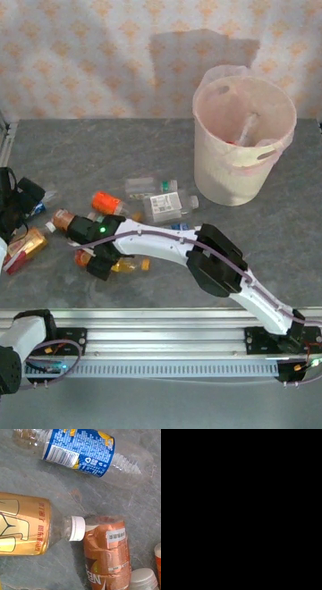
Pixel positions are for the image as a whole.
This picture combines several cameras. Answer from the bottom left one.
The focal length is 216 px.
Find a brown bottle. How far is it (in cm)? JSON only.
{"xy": [108, 565], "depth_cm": 25.2}
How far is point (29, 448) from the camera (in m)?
0.244
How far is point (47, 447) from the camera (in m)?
0.240
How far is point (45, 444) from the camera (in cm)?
23.8
